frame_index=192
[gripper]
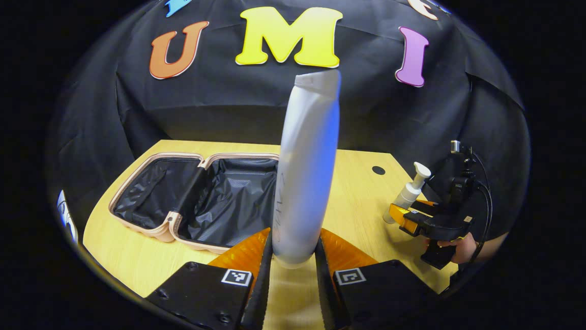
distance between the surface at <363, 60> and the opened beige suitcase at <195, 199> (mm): 649
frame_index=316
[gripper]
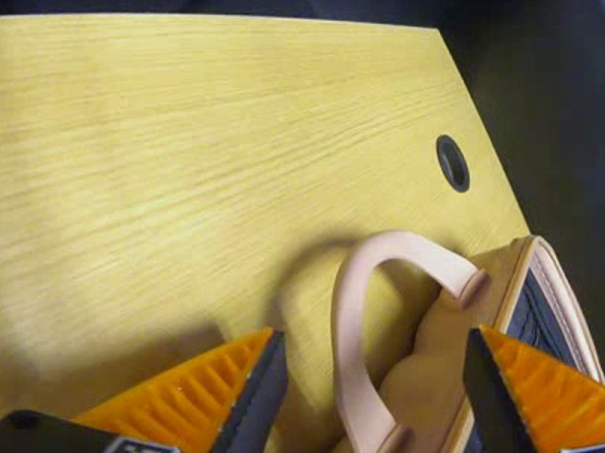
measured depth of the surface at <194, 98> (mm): 149
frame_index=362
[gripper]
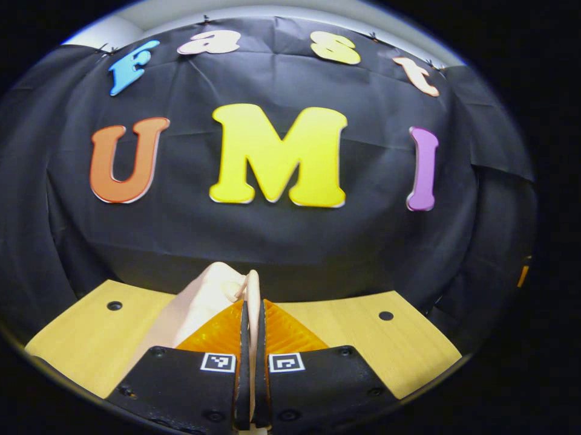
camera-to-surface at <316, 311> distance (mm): 499
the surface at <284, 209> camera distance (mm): 454
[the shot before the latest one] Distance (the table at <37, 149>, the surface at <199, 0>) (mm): 498
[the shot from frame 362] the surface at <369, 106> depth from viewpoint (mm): 439
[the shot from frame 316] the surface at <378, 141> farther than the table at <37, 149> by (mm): 142
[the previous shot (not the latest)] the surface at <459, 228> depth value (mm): 311
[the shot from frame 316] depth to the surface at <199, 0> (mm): 508
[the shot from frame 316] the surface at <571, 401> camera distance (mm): 90
